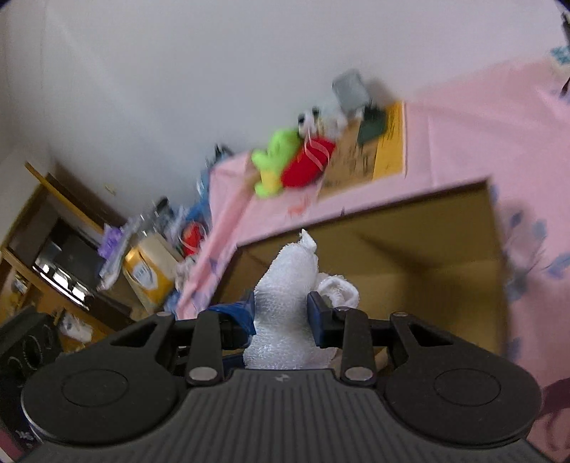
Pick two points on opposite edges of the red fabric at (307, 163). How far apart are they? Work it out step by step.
Real size ≈ 13.7 cm
Edges: (291, 187), (326, 139)
Size in the image = √((326 - 291)² + (187 - 139)²) = 59 px
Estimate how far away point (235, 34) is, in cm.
47.9
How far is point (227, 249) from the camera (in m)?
0.670
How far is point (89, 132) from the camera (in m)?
0.956
